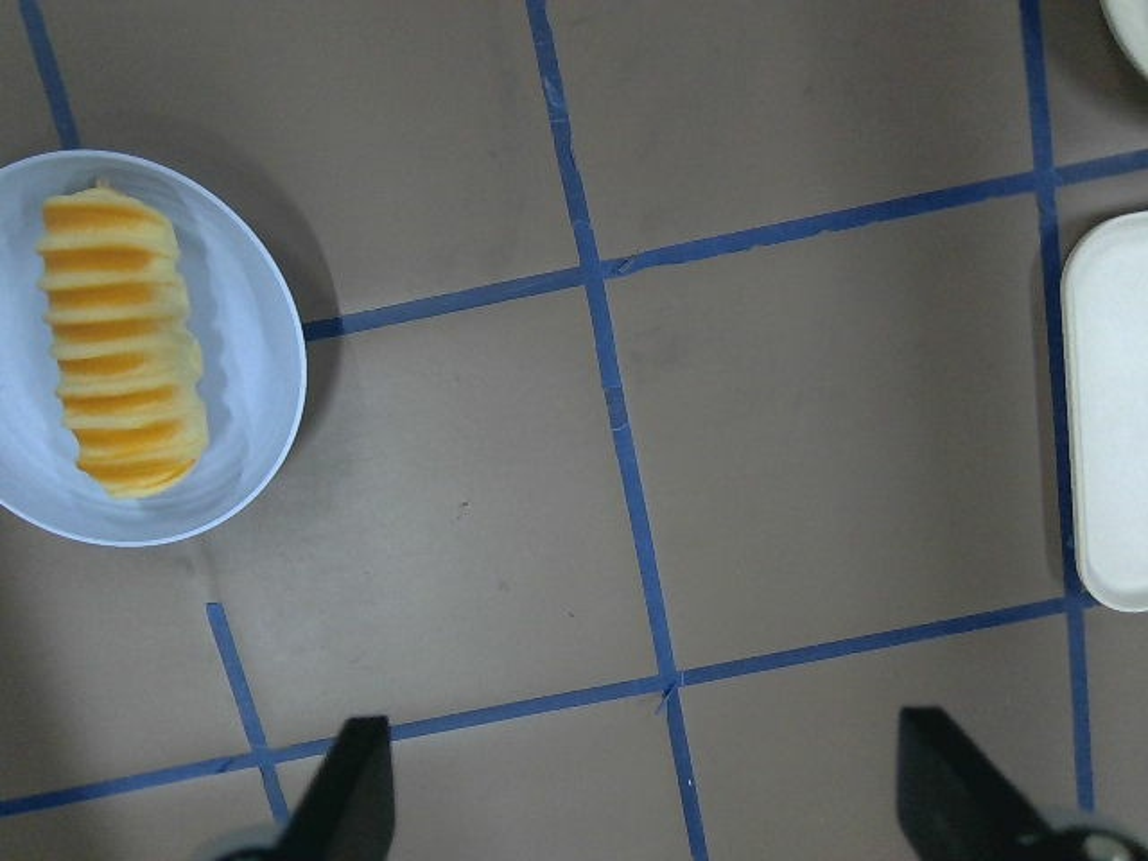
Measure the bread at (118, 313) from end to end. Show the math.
Actual size ≈ 15.0 cm
Edge pixels: (98, 187), (149, 495)
Size in the image = √((149 − 98)² + (495 − 187)²) = 312 px
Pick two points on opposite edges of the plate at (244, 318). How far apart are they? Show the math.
Actual size ≈ 19.4 cm
Edge pixels: (153, 164), (153, 544)
Size in the image = 544 − 164 = 380 px
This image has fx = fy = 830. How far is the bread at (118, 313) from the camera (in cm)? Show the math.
Depth = focal length × actual size ÷ size in the image = 830 × 15.0 ÷ 312 = 39.9 cm
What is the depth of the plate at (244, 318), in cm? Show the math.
Depth = focal length × actual size ÷ size in the image = 830 × 19.4 ÷ 380 = 42.4 cm
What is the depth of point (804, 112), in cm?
42.0
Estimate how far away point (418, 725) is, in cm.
49.3
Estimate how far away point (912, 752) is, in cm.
13.8
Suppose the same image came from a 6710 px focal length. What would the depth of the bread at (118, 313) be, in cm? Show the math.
Depth = focal length × actual size ÷ size in the image = 6710 × 15.0 ÷ 312 = 322.6 cm
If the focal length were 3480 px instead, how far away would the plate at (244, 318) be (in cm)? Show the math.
Depth = focal length × actual size ÷ size in the image = 3480 × 19.4 ÷ 380 = 177.7 cm
